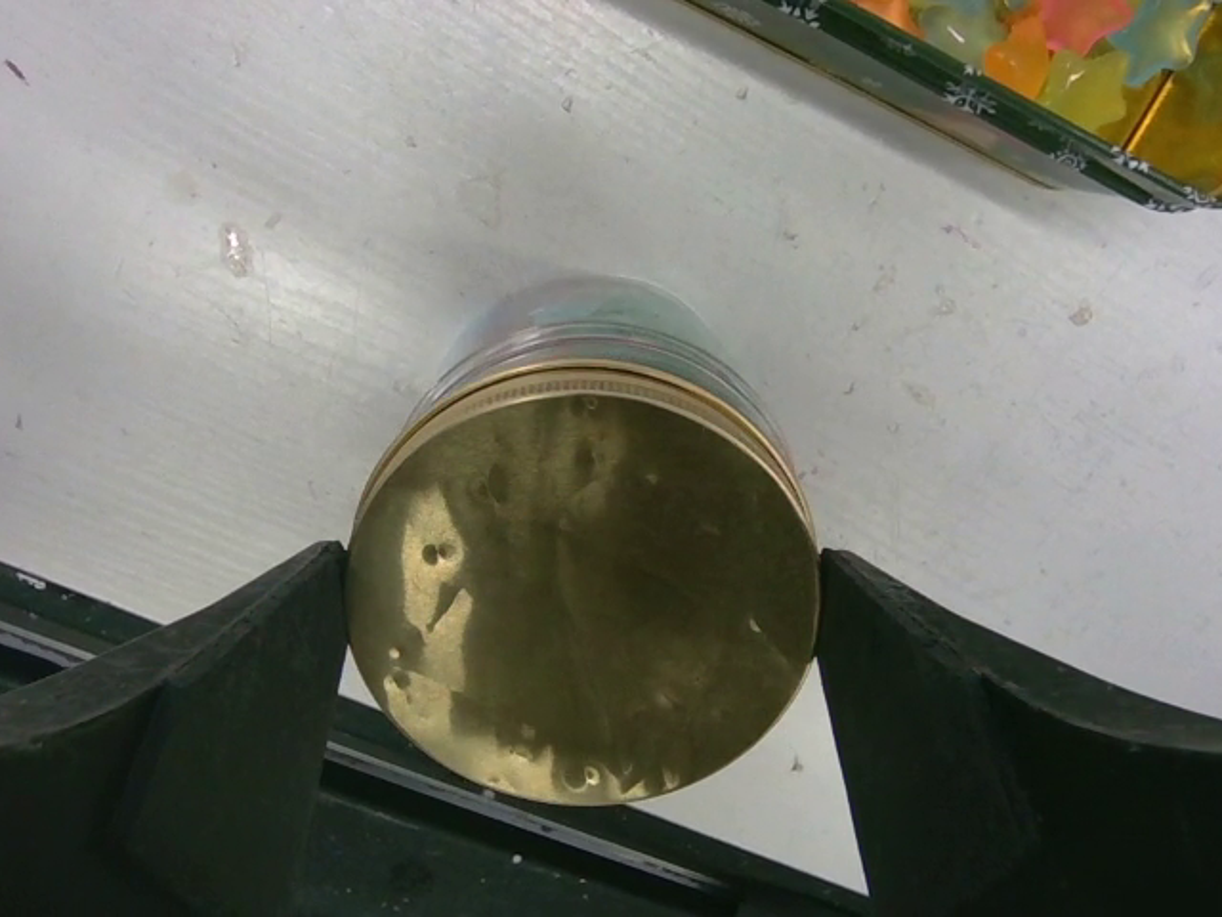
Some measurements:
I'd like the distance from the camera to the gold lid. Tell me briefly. The distance from the camera to the gold lid is 133 millimetres.
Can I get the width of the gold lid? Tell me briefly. The gold lid is roughly 76 millimetres across.
